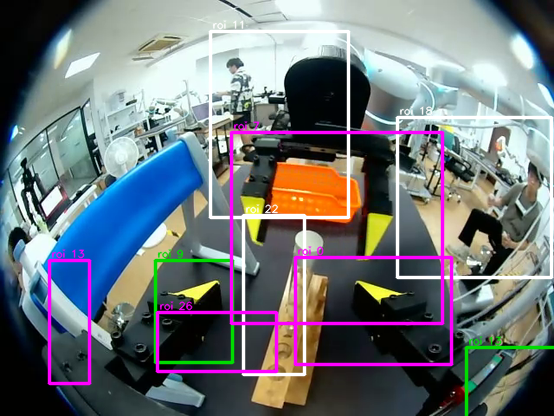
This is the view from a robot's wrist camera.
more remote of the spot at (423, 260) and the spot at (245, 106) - The spot at (245, 106)
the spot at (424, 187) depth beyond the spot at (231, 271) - 166.5 centimeters
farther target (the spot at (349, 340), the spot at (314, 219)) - The spot at (314, 219)
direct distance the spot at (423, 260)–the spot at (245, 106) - 238.2 centimeters
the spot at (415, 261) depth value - 36.3 centimeters
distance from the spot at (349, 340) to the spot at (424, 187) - 263.7 centimeters
